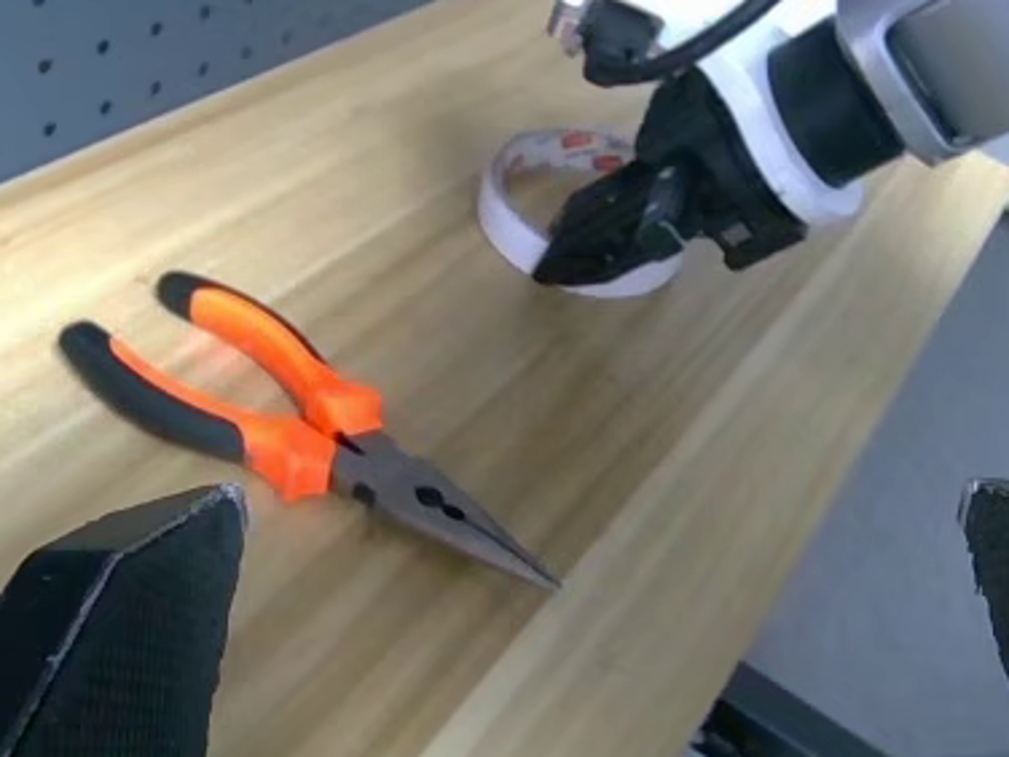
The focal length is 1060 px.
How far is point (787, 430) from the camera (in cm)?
39.4
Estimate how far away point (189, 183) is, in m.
0.399
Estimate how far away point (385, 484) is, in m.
0.302
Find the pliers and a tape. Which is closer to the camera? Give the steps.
Pliers: at (339, 449), depth ≈ 30.8 cm
Tape: at (554, 148), depth ≈ 45.5 cm
Comparison: 30.8 < 45.5
Closer to the camera: pliers
